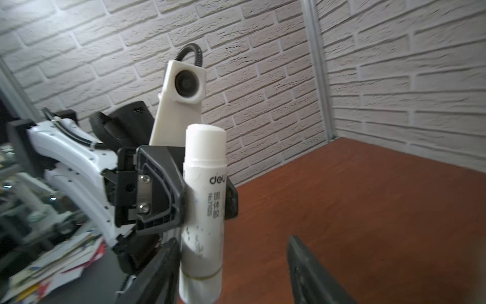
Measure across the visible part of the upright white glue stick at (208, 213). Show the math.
Real size ≈ 2.1 cm
Opposite edges: (185, 213), (225, 214)
Size in pixels = sqrt((225 - 185)^2 + (214 - 213)^2) = 40 px
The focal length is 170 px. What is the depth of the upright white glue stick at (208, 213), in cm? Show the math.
Distance from the camera = focal length * real size / size in pixels = 170 * 2.1 / 40 = 8.9 cm
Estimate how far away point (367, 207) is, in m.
0.390
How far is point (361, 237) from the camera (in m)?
0.337
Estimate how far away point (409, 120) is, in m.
0.487
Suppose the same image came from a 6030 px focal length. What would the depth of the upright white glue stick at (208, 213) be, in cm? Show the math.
Distance from the camera = focal length * real size / size in pixels = 6030 * 2.1 / 40 = 316.6 cm
